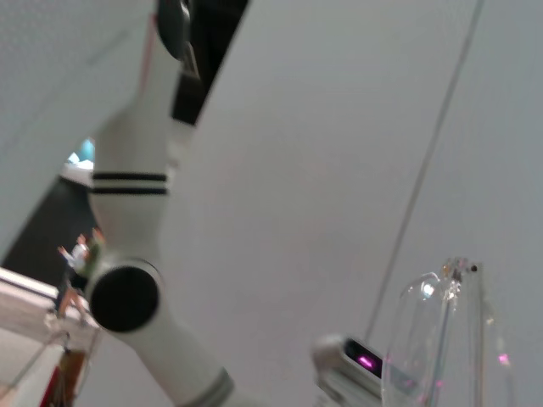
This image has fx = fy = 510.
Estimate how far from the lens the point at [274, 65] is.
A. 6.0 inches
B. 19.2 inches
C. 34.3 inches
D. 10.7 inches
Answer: C
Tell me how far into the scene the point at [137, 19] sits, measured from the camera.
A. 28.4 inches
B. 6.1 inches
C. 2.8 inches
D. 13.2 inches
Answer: D
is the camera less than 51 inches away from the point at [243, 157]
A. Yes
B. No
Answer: A
